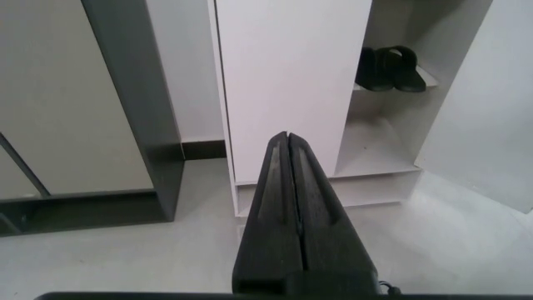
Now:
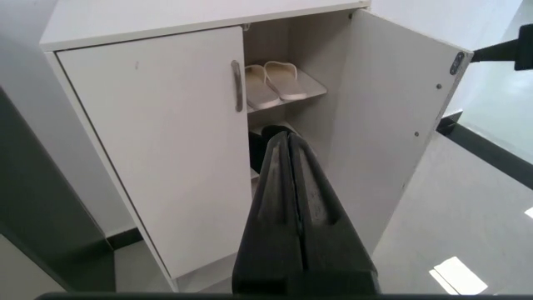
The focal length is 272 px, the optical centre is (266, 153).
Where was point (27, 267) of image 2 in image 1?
[112, 102]
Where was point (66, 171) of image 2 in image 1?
[163, 53]
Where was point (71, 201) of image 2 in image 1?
[161, 85]
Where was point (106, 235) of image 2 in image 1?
[182, 140]
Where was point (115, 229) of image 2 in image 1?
[191, 137]
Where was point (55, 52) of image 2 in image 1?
out of view
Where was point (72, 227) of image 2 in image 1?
[157, 106]
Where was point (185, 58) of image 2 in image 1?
out of view
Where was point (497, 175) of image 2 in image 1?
out of view
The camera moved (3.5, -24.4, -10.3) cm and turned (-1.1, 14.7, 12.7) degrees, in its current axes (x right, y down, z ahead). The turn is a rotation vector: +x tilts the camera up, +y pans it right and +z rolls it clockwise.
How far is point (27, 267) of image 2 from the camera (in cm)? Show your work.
Same point in image 1: (112, 102)
Lens distortion: small
With the camera's turn undone = (112, 102) rotated by (1.1, -14.7, -12.7) degrees = (-10, 137)
Shift in y = 137 - 267 = -130 px
Pixels from centre = 137 - 153 = -16 px
Depth = (focal length * move down - pixels from centre * move ahead) / shift = (272 * (-24.4) - (-16) * (-10.3)) / (-130) = (-6636.8 - 164.8) / (-130) = -6801.6 / (-130) = 52.3 cm
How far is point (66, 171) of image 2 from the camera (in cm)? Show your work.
Same point in image 1: (163, 53)
Lens distortion: small
With the camera's turn undone = (163, 53) rotated by (1.1, -14.7, -12.7) degrees = (47, 68)
Shift in y = 68 - 171 = -103 px
Pixels from centre = 68 - 153 = -85 px
Depth = (focal length * move down - pixels from centre * move ahead) / shift = (272 * (-24.4) - (-85) * (-10.3)) / (-103) = (-6636.8 - 875.5) / (-103) = -7512.3 / (-103) = 72.9 cm
